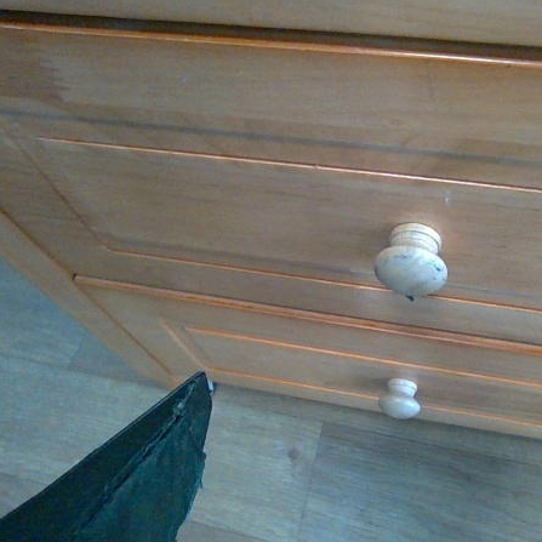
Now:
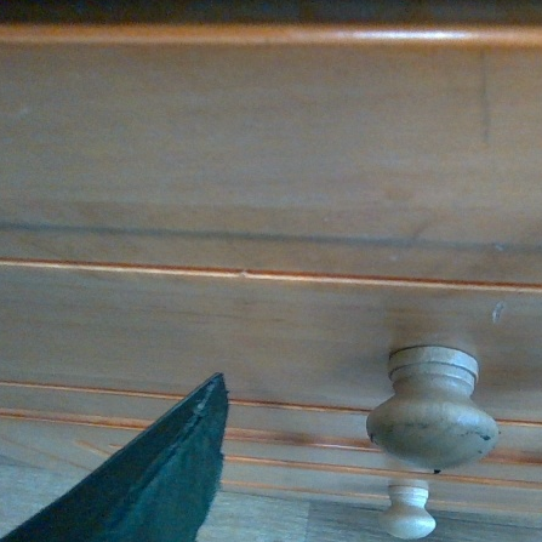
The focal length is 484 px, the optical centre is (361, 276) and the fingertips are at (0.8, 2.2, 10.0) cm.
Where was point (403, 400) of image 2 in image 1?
[394, 246]
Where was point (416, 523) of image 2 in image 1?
[405, 402]
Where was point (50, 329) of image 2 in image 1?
[193, 204]
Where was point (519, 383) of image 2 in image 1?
[465, 257]
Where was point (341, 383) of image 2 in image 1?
[361, 256]
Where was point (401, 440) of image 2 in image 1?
[391, 266]
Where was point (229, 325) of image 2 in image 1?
[301, 203]
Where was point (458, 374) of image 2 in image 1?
[428, 239]
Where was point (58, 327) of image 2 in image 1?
[199, 203]
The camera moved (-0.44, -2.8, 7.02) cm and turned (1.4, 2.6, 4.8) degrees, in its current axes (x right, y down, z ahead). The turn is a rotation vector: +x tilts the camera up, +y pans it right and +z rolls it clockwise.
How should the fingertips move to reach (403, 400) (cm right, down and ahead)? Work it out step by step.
Match in image 1: (394, 246)
Lens distortion: small
Corrected for the turn = (394, 246) rotated by (-1.4, -2.6, -4.8) degrees = (370, 256)
Shift in y = 256 − 400 = -144 px
Pixels from centre = 256 − 276 = -20 px
Depth = (focal length × move down − pixels from centre × move ahead) / shift = (484 × (-2.8) − (-20) × 7.02) / (-144) = (-1355.2 − (-140.4)) / (-144) = -1214.8 / (-144) = 8.4 cm
Right of the camera = (x − centre x) × depth / focal length = (403 − 361) × 8.4 / 484 = 0.7 cm
Down from the camera = (y − centre y) × depth / focal length = (400 − 276) × 8.4 / 484 = 2.2 cm
From the fingertips = (right, down, depth) − fingertips = (0.7, 2.2, 8.4) − (0.8, 2.2, 10.0) = (-0.1, 0.0, -1.6) cm
Would the fingertips close on that exact spot? yes
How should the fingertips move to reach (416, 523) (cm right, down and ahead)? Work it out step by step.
Match in image 1: (405, 402)
Lens distortion: small
Corrected for the turn = (405, 402) rotated by (-1.4, -2.6, -4.8) degrees = (394, 411)
Shift in y = 411 − 523 = -112 px
Pixels from centre = 411 − 276 = 135 px
Depth = (focal length × move down − pixels from centre × move ahead) / shift = (484 × (-2.8) − 135 × 7.02) / (-112) = (-1355.2 − 947.7) / (-112) = -2302.9 / (-112) = 20.6 cm
Right of the camera = (x − centre x) × depth / focal length = (416 − 361) × 20.6 / 484 = 2.3 cm
Down from the camera = (y − centre y) × depth / focal length = (523 − 276) × 20.6 / 484 = 10.5 cm
From the fingertips = (right, down, depth) − fingertips = (2.3, 10.5, 20.6) − (0.8, 2.2, 10.0) = (1.5, 8.3, 10.6) cm
Would the fingertips close on that exact spot? no
